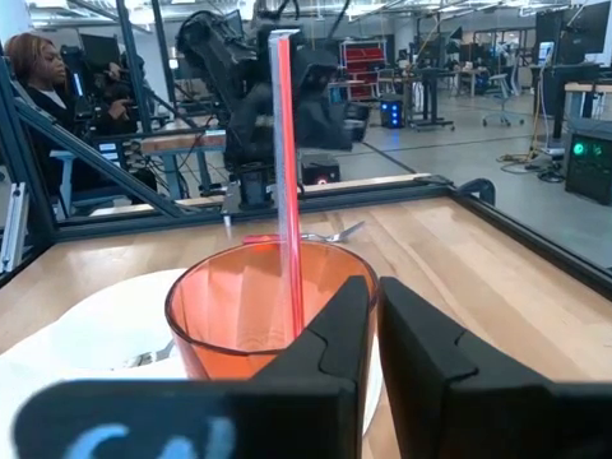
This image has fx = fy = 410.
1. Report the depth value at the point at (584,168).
Roughly 300.8 centimetres from the viewpoint.
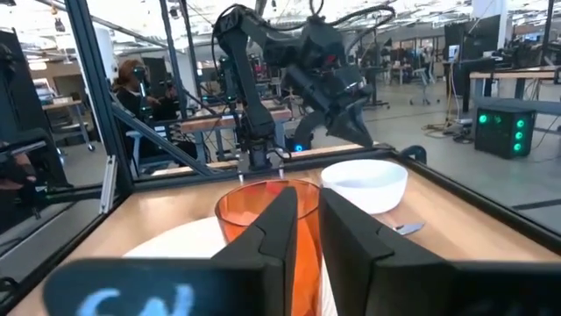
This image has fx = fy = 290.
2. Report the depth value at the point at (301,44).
Roughly 49.7 centimetres from the viewpoint.
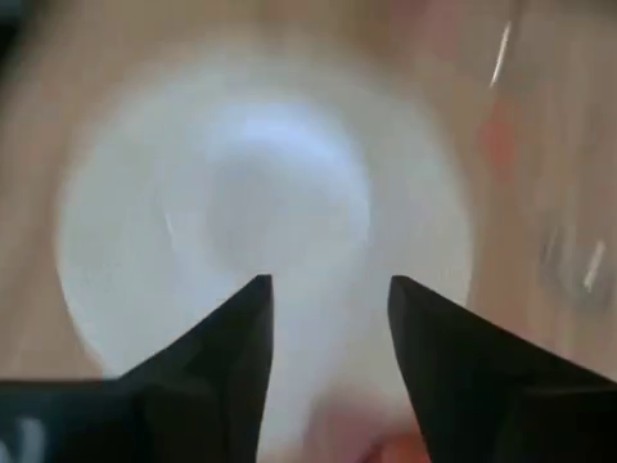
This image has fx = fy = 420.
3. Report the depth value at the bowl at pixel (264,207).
Roughly 39.2 centimetres from the viewpoint.
